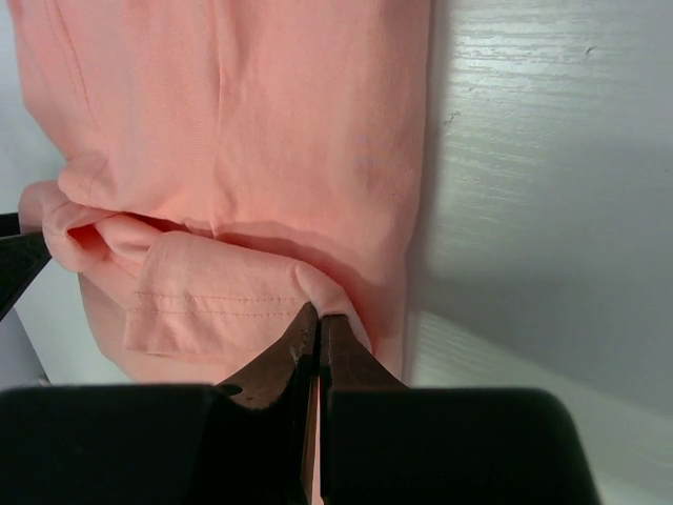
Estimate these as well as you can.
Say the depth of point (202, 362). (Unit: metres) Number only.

0.189

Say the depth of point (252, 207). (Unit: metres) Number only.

0.162

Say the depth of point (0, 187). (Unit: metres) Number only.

0.423

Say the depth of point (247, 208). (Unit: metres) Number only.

0.163

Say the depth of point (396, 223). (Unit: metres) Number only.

0.131

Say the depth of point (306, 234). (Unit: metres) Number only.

0.153

